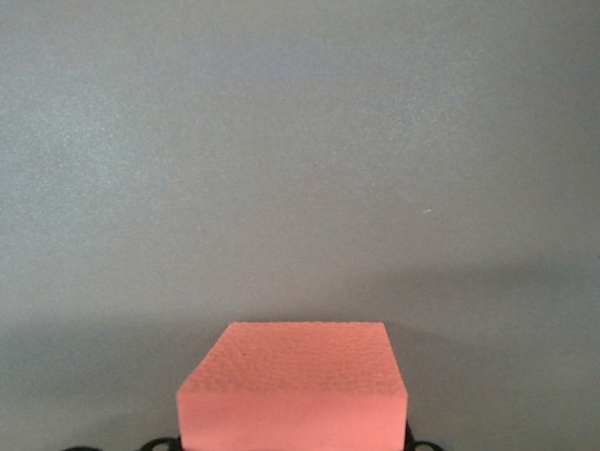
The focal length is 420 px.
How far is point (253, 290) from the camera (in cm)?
16.2
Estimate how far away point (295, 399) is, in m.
0.112
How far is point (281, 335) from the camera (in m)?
0.148
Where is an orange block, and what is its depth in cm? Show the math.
Pixel: (292, 410)
Edges: (179, 422), (405, 422)
Size in the image = 405 - 179 = 226 px
Actual size: about 6.1 cm
Depth = focal length * actual size / size in the image = 420 * 6.1 / 226 = 11.3 cm
